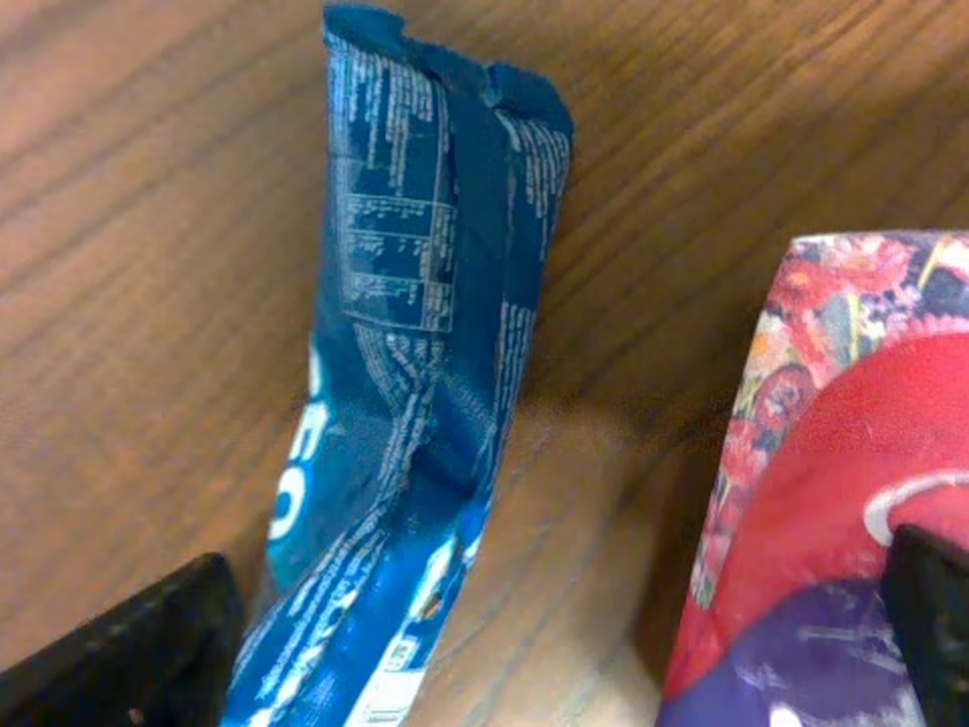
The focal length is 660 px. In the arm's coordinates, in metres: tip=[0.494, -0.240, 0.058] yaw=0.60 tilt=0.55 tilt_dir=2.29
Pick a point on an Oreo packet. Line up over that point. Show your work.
Oreo packet: at (449, 124)
Where the gripper would land: (564, 536)
Gap right in the picture: about -0.021 m
Gap up in the picture: about 0.087 m
Picture right, in the arm's axes = (cos(yaw), sin(yaw)) = (cos(0.60), sin(0.60)) = (0.825, 0.565)
Picture up, in the arm's axes = (-sin(yaw), cos(yaw)) = (-0.565, 0.825)
Move = gap right * picture right + gap up * picture up = -0.021 * (0.825, 0.565) + 0.087 * (-0.565, 0.825) = (-0.066, 0.060) m
New position = tip + move = (0.494, -0.240) + (-0.066, 0.060) = (0.428, -0.180) m
Length of the move = sqrt((-0.066)^2 + 0.060^2) = 0.089 m
Lined up before the move (within 0.02 m)? 0.089 >= 0.02, so no
